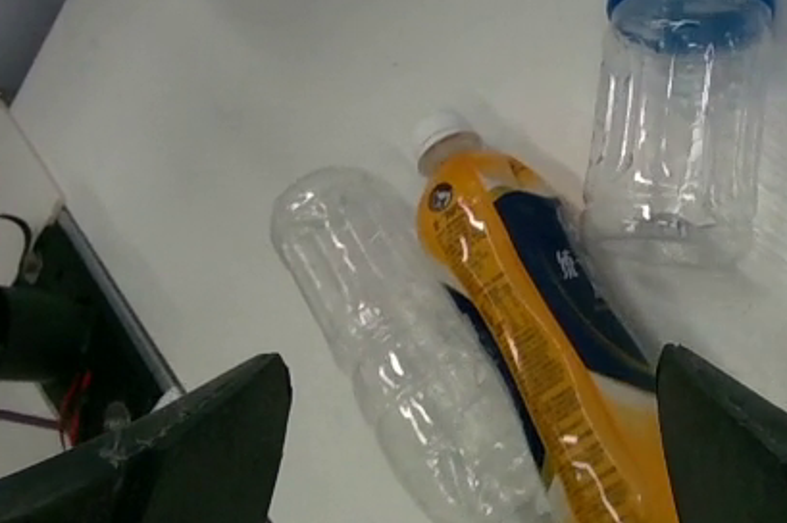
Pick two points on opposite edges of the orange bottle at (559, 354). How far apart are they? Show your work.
Actual span ~ 4.6 cm
Endpoints: (513, 378), (622, 324)
Apparent span = sqrt((622 - 513)**2 + (378 - 324)**2) = 122 px
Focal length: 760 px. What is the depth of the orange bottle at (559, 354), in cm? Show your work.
Depth = focal length * actual span / apparent span = 760 * 4.6 / 122 = 28.7 cm
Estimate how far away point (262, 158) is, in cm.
46.6
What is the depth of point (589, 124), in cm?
35.1
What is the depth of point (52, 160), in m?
0.598
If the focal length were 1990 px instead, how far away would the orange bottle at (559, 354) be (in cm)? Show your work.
Depth = focal length * actual span / apparent span = 1990 * 4.6 / 122 = 75.0 cm
